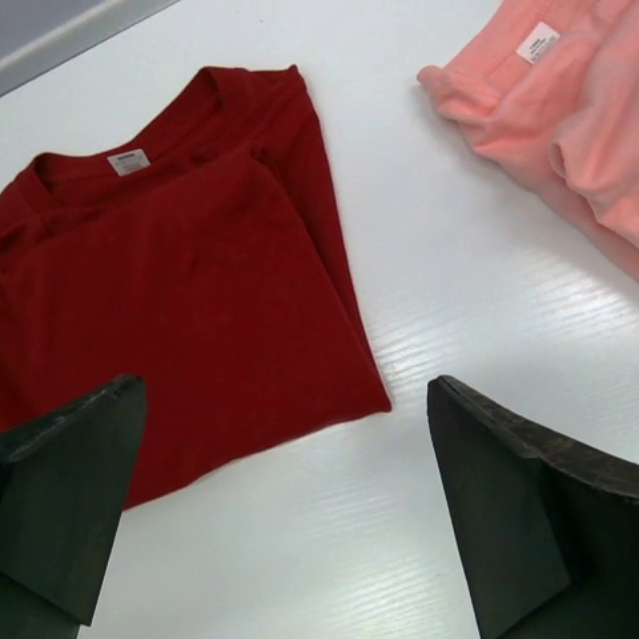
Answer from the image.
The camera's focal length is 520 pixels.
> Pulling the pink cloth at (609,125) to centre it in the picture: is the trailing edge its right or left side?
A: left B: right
B
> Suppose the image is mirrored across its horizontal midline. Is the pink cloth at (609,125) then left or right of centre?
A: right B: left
A
